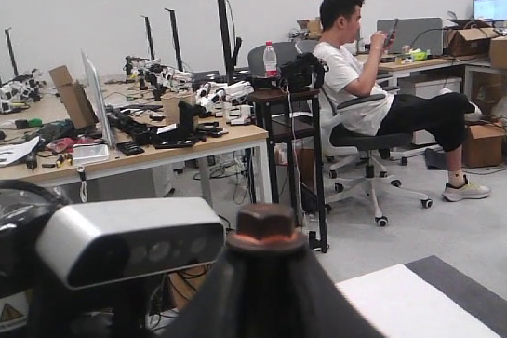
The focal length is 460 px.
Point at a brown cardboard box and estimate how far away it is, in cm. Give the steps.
Pixel: (482, 147)
Opposite edges: (484, 125), (484, 166)
Apparent span = 166 - 125 = 41 px
Real span ≈ 28.6 cm
Depth = focal length * real span / apparent span = 460 * 28.6 / 41 = 320.9 cm
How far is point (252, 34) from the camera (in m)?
4.561
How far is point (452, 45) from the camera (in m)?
3.515
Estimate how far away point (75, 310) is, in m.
0.194
